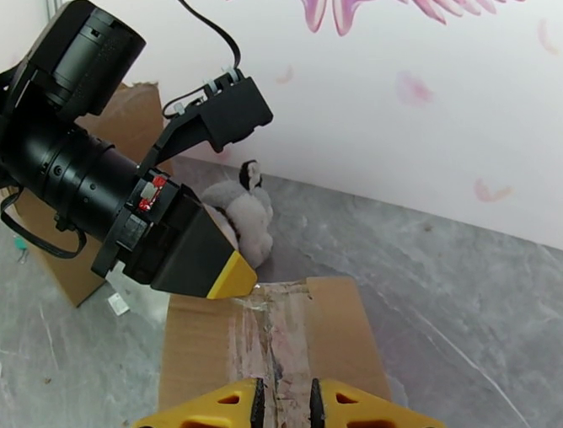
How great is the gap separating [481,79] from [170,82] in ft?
1.71

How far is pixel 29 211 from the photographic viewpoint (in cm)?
30.7

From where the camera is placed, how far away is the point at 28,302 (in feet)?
1.31

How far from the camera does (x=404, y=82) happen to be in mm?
457

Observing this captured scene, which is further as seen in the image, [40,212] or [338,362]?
[40,212]

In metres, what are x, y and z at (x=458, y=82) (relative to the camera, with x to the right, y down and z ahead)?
(0.247, -0.183, 0.424)

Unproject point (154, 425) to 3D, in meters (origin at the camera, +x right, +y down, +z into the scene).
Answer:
(-0.027, 0.045, 0.061)

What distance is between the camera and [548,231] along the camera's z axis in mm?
483

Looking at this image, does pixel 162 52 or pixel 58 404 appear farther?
pixel 162 52

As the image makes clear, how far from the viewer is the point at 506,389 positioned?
0.31 m

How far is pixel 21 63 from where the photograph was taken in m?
0.16

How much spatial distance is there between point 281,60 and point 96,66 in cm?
38.2

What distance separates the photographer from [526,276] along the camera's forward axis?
44.7cm

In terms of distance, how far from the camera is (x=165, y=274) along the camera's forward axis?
0.666 ft

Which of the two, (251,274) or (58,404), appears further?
(58,404)

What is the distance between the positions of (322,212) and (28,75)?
470 millimetres

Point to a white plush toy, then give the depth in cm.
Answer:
(245, 209), 43.1 cm

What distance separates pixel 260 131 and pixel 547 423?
0.62m
